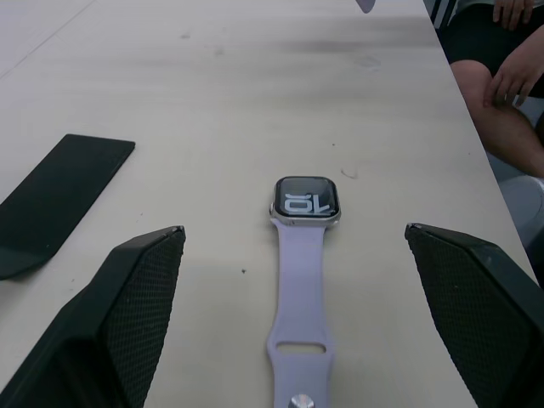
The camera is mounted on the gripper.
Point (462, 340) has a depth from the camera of 3 in.
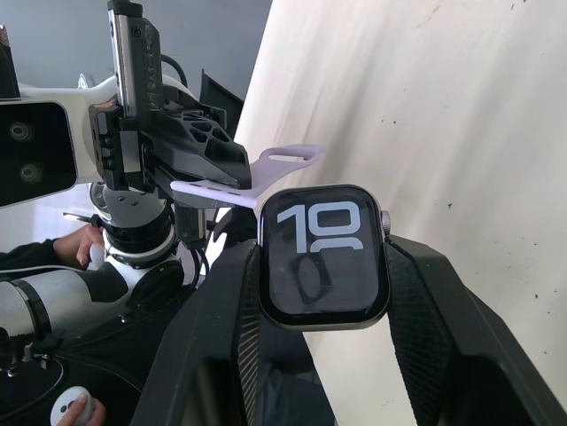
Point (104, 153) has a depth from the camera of 6 in.
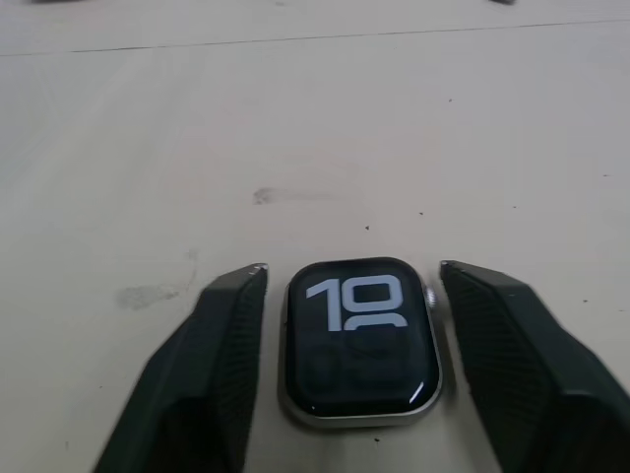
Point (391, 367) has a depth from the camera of 3 in.
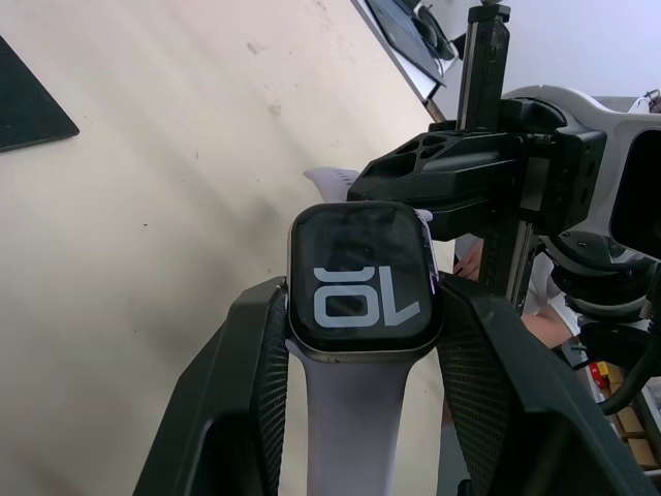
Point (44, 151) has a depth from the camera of 6 in.
